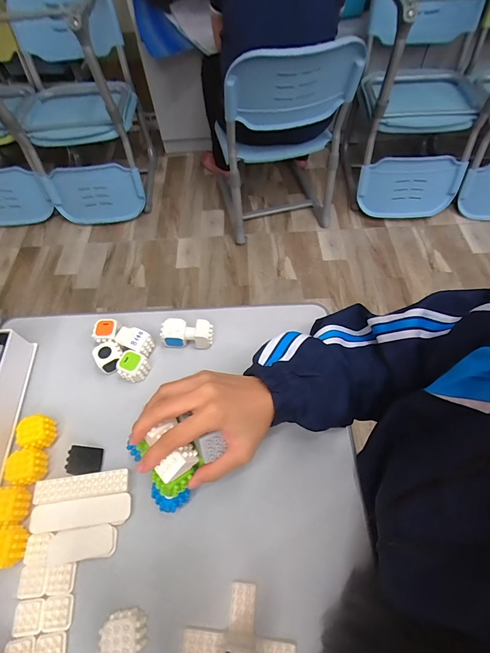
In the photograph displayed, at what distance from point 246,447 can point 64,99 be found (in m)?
1.620

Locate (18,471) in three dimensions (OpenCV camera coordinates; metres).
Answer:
(-0.253, 0.161, 0.377)

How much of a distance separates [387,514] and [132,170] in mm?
1434

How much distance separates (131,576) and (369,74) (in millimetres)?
1597

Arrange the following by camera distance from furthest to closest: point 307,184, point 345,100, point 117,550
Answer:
point 307,184
point 345,100
point 117,550

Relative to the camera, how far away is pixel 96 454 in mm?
401

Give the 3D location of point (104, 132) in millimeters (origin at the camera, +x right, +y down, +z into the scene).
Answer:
(-509, -704, 1228)

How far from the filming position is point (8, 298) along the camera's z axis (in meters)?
1.306

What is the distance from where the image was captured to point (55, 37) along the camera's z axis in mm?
1335

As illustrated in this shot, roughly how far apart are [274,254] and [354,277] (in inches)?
13.05

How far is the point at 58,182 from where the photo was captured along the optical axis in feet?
4.537

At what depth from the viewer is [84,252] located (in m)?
1.425

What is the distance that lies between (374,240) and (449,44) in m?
0.739

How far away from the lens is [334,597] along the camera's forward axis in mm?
331

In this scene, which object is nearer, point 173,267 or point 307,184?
point 173,267

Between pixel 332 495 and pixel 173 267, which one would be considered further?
pixel 173 267

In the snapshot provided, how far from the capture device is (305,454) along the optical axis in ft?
1.325

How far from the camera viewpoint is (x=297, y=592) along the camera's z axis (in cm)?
33.4

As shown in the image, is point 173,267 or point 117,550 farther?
point 173,267

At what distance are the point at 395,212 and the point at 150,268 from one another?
103.3cm

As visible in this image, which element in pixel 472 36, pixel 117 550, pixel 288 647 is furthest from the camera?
pixel 472 36

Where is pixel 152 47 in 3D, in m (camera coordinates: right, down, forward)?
(-0.346, -1.044, 1.265)

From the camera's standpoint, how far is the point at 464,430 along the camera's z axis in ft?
0.802
